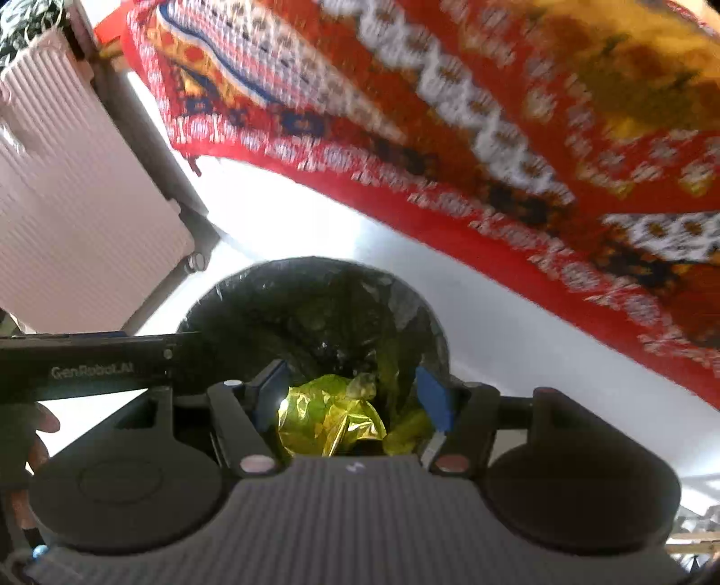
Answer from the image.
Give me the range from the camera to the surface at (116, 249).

652 mm

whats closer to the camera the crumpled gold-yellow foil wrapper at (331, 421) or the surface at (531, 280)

the surface at (531, 280)

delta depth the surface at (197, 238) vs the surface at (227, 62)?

660 mm

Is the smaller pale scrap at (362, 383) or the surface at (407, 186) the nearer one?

the surface at (407, 186)

